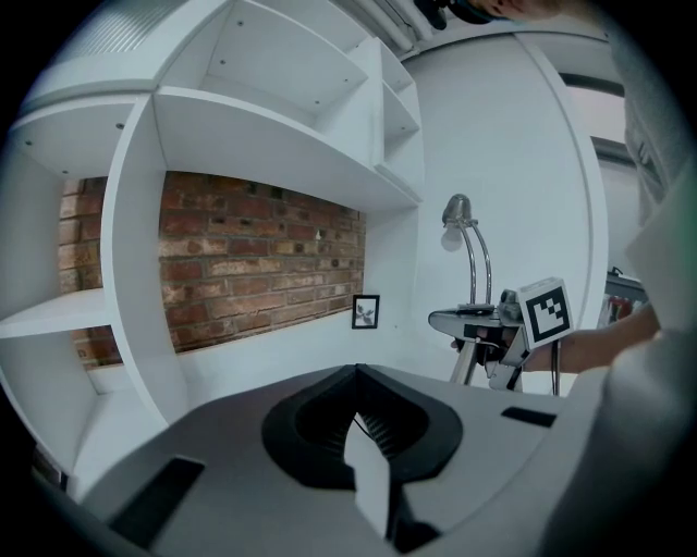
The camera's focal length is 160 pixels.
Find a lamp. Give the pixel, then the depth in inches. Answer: (472, 261), 8.3in
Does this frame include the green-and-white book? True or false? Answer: False.
